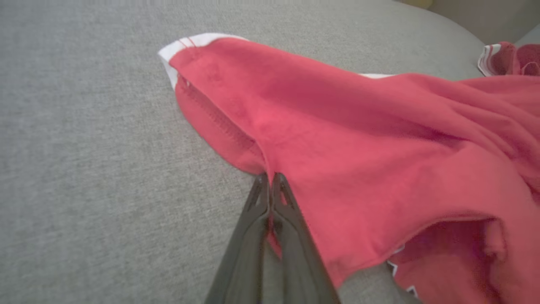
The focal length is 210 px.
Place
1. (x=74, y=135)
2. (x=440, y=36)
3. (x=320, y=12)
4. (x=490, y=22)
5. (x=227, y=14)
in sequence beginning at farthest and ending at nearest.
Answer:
(x=490, y=22), (x=440, y=36), (x=320, y=12), (x=227, y=14), (x=74, y=135)

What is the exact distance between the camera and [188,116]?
0.364 ft

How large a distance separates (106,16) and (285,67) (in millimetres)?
131

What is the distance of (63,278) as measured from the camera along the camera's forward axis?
0.233 feet

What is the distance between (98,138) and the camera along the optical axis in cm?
9.5

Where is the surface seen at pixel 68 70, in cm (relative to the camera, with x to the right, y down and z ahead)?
(-11.0, -4.9, 10.7)

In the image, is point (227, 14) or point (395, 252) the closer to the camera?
point (395, 252)

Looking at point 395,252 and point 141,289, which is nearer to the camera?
point 141,289

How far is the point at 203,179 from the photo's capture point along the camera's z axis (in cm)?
10.1

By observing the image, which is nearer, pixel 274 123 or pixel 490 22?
pixel 274 123

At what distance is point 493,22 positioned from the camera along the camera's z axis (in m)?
0.488

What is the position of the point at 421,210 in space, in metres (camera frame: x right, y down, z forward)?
(0.068, 0.023, 0.091)

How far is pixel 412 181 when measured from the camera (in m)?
0.102

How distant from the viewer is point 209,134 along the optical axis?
0.360 ft

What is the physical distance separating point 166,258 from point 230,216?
31 millimetres

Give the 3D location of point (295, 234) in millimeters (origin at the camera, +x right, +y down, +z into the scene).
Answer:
(8, 25, 69)

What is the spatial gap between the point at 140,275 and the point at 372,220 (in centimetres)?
10.6

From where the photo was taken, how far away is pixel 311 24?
198mm

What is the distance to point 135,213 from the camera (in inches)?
3.41

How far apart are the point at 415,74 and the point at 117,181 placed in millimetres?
170

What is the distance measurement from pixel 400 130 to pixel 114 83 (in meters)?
0.160

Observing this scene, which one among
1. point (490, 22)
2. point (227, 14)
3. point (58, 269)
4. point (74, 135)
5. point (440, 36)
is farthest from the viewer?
point (490, 22)
